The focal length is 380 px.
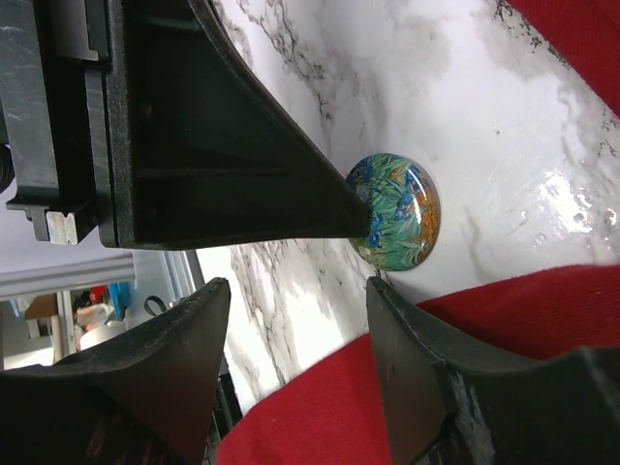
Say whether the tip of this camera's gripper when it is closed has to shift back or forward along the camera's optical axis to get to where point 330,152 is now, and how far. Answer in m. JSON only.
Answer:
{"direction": "forward", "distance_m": 0.020}

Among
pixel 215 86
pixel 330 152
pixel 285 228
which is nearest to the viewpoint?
pixel 215 86

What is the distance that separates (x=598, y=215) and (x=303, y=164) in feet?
0.27

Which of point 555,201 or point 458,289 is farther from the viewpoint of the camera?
point 458,289

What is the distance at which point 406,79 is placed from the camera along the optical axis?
0.425 feet

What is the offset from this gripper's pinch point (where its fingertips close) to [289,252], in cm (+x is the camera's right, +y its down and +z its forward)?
(-0.7, -1.0, 6.1)

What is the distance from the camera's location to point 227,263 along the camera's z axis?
291 mm

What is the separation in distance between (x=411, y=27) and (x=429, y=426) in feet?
0.39

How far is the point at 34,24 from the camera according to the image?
0.272 ft

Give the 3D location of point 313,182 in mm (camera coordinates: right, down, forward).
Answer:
(0, -17, 128)

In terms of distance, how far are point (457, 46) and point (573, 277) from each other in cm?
7.3

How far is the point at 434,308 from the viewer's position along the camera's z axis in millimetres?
126

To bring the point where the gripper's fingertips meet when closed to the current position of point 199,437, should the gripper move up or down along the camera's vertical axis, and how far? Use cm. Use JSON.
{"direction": "down", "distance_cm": 3.7}

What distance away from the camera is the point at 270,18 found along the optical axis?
199 mm

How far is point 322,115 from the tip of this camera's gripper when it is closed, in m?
0.08

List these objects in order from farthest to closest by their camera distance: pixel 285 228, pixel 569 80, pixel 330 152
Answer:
1. pixel 330 152
2. pixel 285 228
3. pixel 569 80

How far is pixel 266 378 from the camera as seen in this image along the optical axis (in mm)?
253

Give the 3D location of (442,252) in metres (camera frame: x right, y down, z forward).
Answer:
(0.043, 0.006, 0.126)

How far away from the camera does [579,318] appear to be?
8.6 centimetres

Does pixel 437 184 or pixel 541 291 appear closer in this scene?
pixel 541 291

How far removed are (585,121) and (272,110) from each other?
8.1 centimetres

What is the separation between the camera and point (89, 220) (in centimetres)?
10.6

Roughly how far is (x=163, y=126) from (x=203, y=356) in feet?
0.23

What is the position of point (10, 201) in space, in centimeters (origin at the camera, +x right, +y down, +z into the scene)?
(-7.6, -0.8, 9.4)

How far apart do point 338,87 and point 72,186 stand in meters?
0.11

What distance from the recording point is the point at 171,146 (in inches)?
4.55

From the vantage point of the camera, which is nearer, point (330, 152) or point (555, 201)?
point (555, 201)
